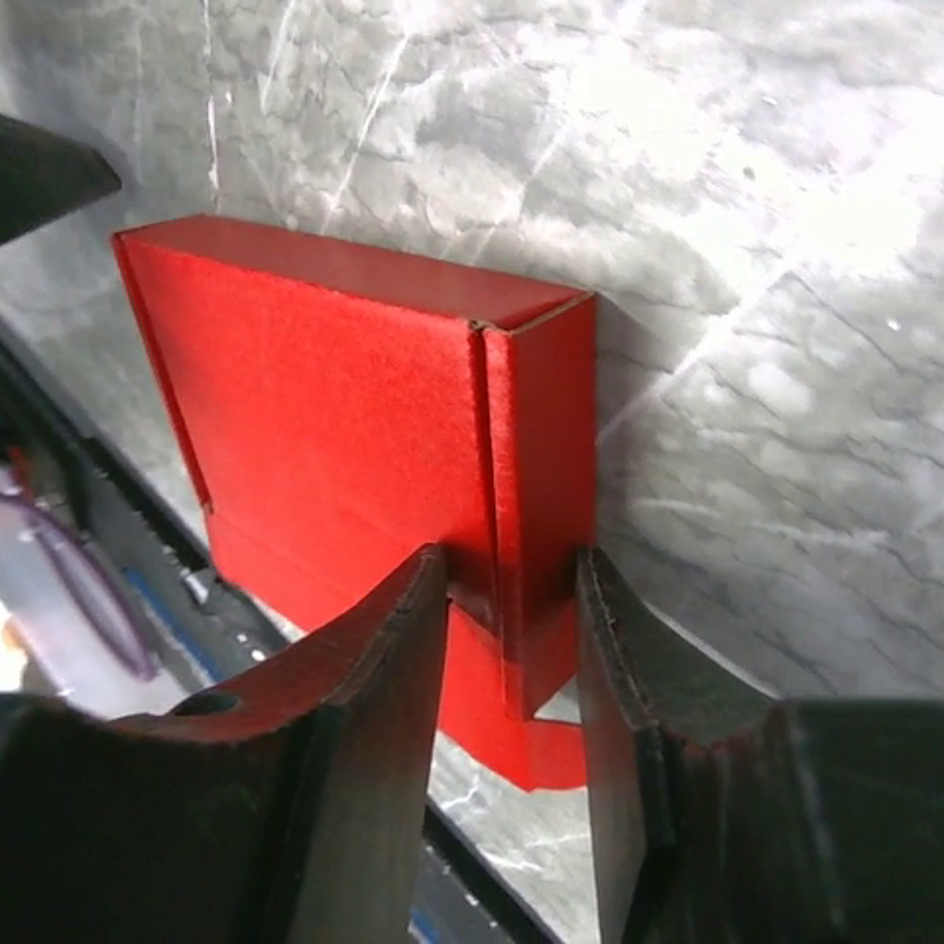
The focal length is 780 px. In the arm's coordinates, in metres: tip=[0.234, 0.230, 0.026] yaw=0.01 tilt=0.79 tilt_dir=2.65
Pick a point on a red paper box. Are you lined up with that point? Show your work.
Red paper box: pixel (372, 404)
Where the gripper would land if it went straight down: (509, 563)
Error right in the picture ≈ -0.023 m
Error up in the picture ≈ 0.030 m
Picture right, in the arm's axes = (cos(yaw), sin(yaw)) = (cos(0.01), sin(0.01)) = (1.000, 0.010)
Picture up, in the arm's axes = (-sin(yaw), cos(yaw)) = (-0.010, 1.000)
Move = error right * picture right + error up * picture up = -0.023 * (1.000, 0.010) + 0.030 * (-0.010, 1.000) = (-0.023, 0.030) m
Goal = tip + move = (0.234, 0.230) + (-0.023, 0.030) = (0.211, 0.260) m
Length of the move = sqrt((-0.023)^2 + 0.030^2) = 0.038 m
Lined up (within 0.02 m)? 0.038 >= 0.02, so no
